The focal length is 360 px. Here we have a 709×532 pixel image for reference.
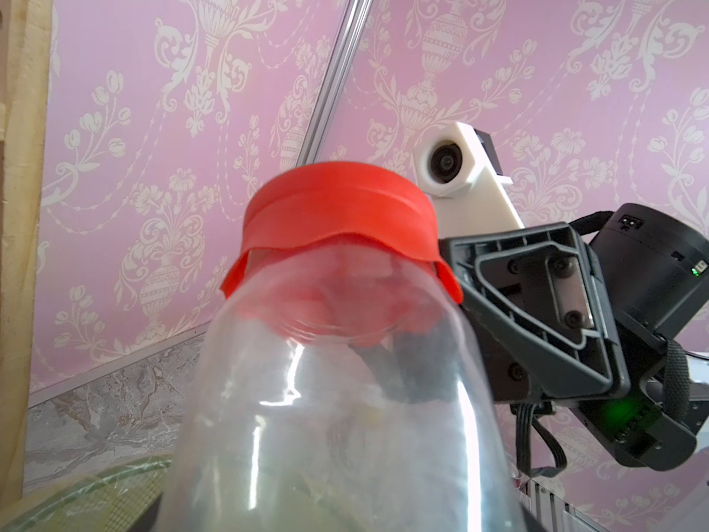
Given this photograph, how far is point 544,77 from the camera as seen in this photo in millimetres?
667

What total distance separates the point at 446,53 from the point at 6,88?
73.5 cm

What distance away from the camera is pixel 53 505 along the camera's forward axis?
6.50 inches

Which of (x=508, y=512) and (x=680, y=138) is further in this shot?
(x=680, y=138)

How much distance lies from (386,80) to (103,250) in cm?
61.0

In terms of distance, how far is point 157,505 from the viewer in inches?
2.89

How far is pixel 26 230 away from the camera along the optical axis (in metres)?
0.16

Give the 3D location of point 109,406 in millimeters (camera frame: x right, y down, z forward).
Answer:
(-371, 198, 521)

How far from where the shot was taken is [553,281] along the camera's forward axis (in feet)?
0.50

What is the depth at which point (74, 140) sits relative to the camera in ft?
1.37

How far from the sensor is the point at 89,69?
0.40 meters

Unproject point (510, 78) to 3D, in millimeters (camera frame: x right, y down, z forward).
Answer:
(282, -318, 687)

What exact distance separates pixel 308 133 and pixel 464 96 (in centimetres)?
33.4

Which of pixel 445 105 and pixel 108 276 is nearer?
pixel 108 276

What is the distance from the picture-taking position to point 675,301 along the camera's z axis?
0.20 m

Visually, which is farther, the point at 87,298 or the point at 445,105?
the point at 445,105

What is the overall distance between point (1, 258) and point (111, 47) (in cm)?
36.6

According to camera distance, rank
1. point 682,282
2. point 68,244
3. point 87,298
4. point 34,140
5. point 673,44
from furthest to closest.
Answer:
1. point 673,44
2. point 87,298
3. point 68,244
4. point 682,282
5. point 34,140

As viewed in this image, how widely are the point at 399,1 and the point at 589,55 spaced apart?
36.0 centimetres

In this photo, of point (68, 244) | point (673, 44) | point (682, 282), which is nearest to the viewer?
point (682, 282)

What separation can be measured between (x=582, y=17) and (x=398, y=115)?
0.33 metres

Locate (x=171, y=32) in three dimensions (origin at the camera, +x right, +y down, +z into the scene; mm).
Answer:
(-240, -284, 465)

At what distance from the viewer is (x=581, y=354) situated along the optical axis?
0.460 feet
